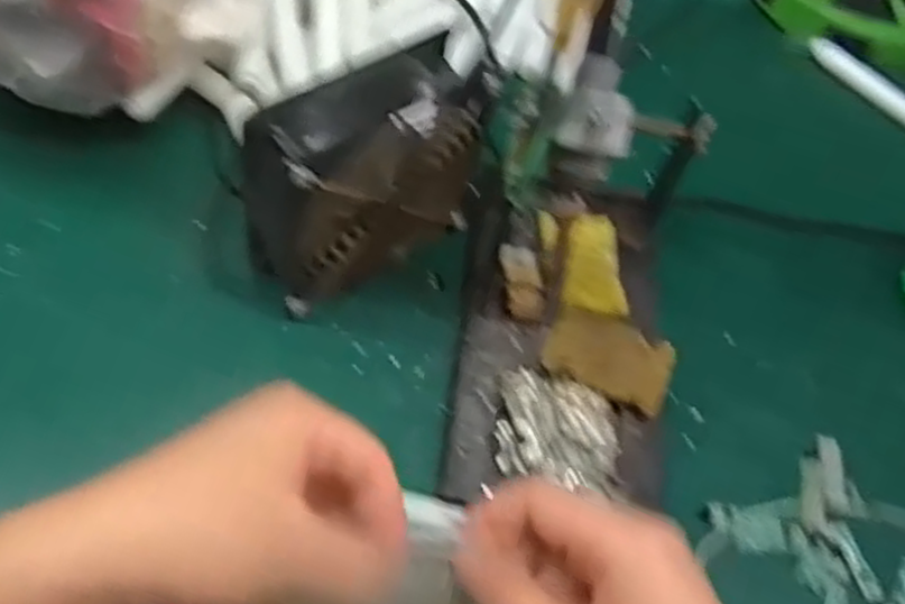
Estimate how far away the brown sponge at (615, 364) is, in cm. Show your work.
Edges: (548, 326), (669, 386)
Physical size ~ 6.6 cm
Apparent size = sqrt((669 - 548)**2 + (386 - 326)**2) = 135 px
Focal length ~ 840 px
Distance from the camera = focal length * physical size / apparent size = 840 * 6.6 / 135 = 41.1 cm
